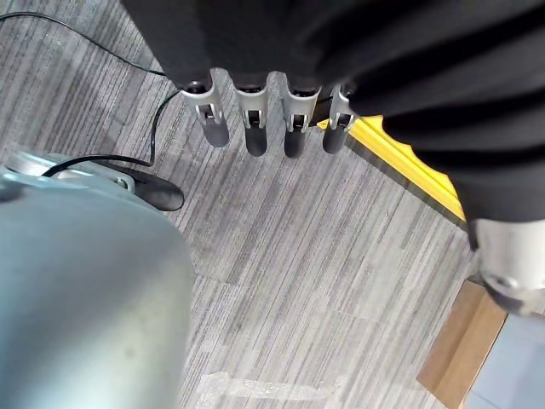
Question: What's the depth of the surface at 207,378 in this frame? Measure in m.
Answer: 0.726 metres

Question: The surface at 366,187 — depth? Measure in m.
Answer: 0.803 metres

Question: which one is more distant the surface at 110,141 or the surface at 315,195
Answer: the surface at 315,195

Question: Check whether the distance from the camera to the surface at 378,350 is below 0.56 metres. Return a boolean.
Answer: false

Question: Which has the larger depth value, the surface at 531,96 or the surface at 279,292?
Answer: the surface at 279,292

